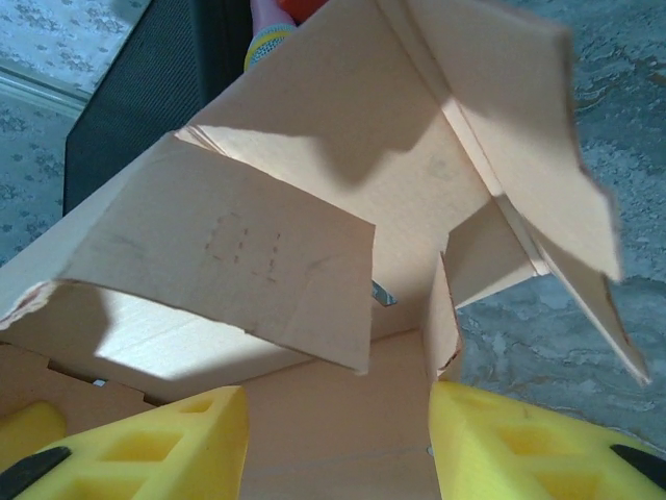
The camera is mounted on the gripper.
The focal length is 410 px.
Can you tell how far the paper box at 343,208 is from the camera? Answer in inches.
Maybe 3.9 in.

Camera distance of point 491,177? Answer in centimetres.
I'd estimate 9.3 cm.

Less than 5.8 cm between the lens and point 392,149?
Nope.

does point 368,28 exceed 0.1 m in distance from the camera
Nope.

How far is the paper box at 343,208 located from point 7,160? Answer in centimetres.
About 74.2 cm.

